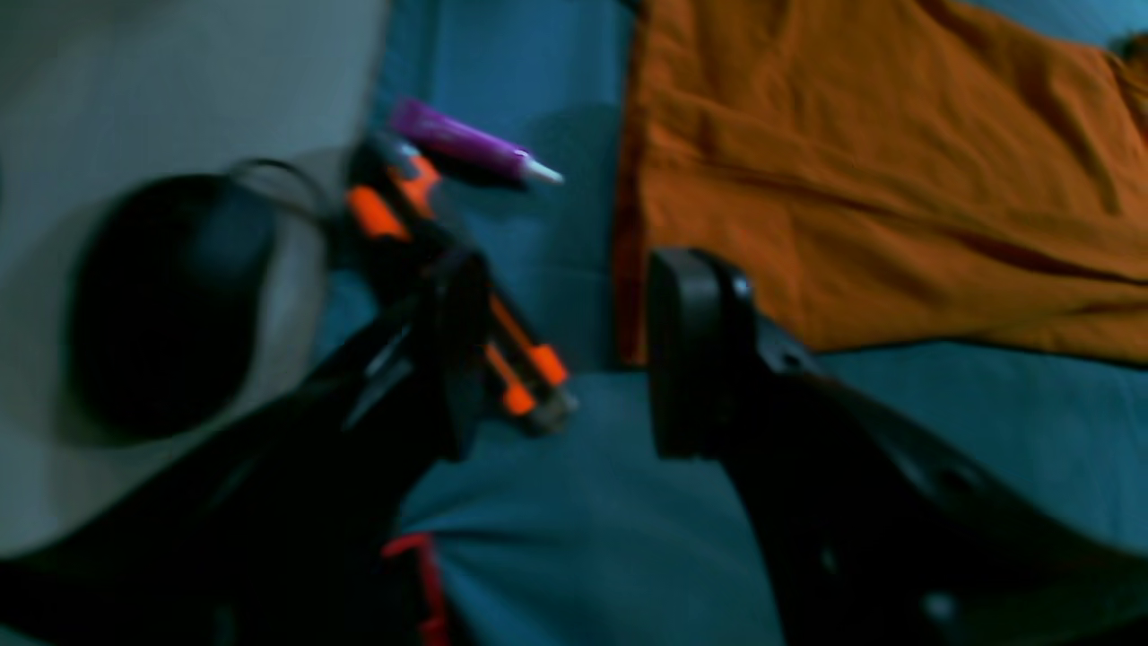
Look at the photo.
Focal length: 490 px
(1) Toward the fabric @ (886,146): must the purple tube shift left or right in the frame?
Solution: right
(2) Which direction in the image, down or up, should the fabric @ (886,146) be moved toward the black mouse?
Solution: down
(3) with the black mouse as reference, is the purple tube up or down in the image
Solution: up
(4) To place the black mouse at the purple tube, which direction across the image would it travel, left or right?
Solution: right
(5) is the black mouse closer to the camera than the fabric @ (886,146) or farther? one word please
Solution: closer
